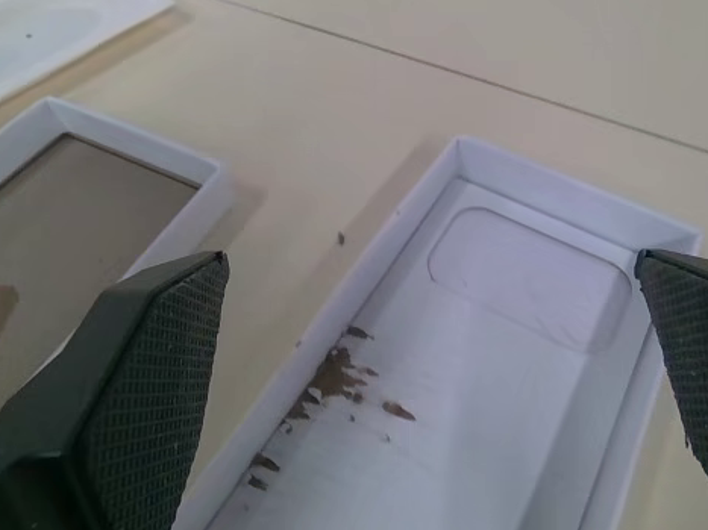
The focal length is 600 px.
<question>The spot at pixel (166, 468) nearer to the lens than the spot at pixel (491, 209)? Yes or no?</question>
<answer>yes</answer>
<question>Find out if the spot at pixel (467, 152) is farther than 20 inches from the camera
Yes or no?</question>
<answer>no</answer>
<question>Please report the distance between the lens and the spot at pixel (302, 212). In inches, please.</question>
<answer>8.7 inches</answer>
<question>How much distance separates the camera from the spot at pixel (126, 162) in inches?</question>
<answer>9.6 inches</answer>
